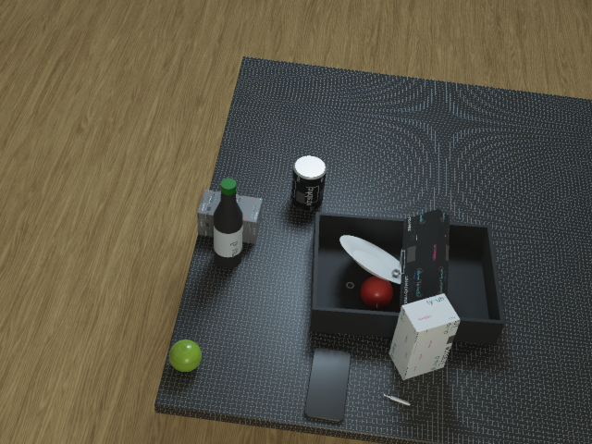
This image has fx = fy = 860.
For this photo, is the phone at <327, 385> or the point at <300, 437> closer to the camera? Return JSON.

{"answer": "phone at <327, 385>"}

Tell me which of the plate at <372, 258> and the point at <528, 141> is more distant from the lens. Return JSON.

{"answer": "point at <528, 141>"}

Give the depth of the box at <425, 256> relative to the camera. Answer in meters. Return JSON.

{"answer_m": 1.70}

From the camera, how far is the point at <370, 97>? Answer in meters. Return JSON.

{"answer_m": 2.23}

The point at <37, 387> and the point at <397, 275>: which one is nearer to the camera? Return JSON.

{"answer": "point at <397, 275>"}

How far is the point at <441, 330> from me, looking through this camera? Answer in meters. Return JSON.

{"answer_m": 1.58}

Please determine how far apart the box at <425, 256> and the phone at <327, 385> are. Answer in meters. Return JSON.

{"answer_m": 0.32}

